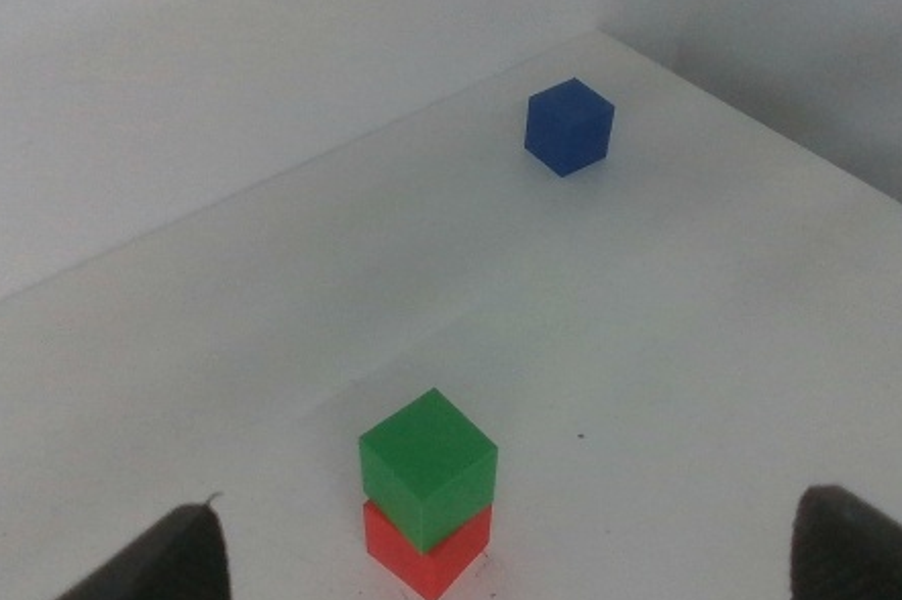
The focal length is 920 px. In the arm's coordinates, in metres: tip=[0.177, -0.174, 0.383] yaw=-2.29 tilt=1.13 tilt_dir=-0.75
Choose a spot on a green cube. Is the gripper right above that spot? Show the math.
Green cube: at (427, 452)
Spot straight below the gripper: below the image
Gap right in the image ≈ -0.018 m
Gap up in the image ≈ 0.203 m
Image right, in the arm's axes = (cos(yaw), sin(yaw)) = (cos(-2.29), sin(-2.29)) = (-0.659, -0.752)
Image up, in the arm's axes = (-sin(yaw), cos(yaw)) = (0.752, -0.659)
Move = gap right × image right + gap up × image up = -0.018 × (-0.659, -0.752) + 0.203 × (0.752, -0.659) = (0.165, -0.120) m
Target = tip + move = (0.177, -0.174) + (0.165, -0.120) = (0.342, -0.294) m
Length of the move = √(0.165² + (-0.120)²) = 0.204 m
Lined up (within 0.02 m)? 0.204 ≥ 0.02, so no
